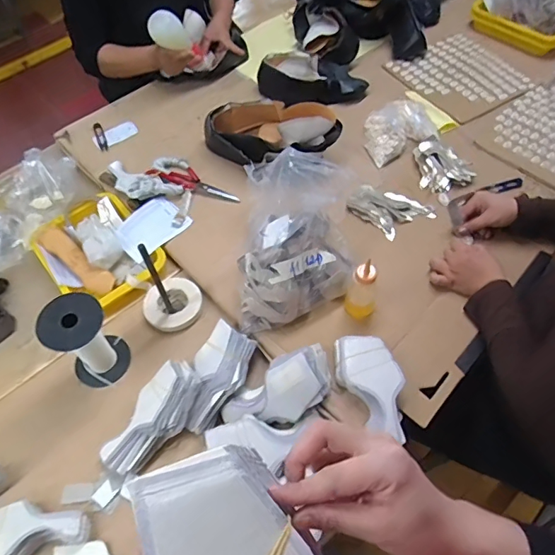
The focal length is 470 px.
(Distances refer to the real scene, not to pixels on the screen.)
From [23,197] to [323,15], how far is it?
87.0 centimetres

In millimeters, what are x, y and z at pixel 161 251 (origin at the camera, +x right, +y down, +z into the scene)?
(-232, -52, 947)

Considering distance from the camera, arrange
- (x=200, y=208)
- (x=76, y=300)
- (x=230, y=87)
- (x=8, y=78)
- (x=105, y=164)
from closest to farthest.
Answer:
(x=76, y=300), (x=200, y=208), (x=105, y=164), (x=230, y=87), (x=8, y=78)

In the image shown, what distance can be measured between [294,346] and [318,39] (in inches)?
32.89

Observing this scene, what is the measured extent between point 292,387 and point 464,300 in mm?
358

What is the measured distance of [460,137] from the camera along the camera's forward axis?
1118 mm

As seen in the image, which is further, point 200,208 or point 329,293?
point 200,208

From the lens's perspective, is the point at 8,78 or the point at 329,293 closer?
the point at 329,293

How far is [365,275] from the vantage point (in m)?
0.769

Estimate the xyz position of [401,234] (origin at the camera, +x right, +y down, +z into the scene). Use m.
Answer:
(0.251, -0.087, 0.962)

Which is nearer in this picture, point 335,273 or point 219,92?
point 335,273

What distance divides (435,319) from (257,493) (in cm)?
63.9

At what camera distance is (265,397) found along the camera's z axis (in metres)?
0.769

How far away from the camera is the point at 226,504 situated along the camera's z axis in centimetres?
27.7

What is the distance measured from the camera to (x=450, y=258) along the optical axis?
879 millimetres

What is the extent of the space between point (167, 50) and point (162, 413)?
0.803m

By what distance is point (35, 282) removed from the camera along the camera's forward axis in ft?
3.131

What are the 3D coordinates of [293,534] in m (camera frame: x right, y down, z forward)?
(0.009, 0.150, 0.278)

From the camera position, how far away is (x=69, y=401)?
81.5 cm

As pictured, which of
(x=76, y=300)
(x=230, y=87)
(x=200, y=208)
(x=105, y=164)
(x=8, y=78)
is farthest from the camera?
(x=8, y=78)

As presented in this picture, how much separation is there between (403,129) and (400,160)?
0.300 feet

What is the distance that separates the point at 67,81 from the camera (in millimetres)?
2244

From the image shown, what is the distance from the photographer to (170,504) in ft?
0.900
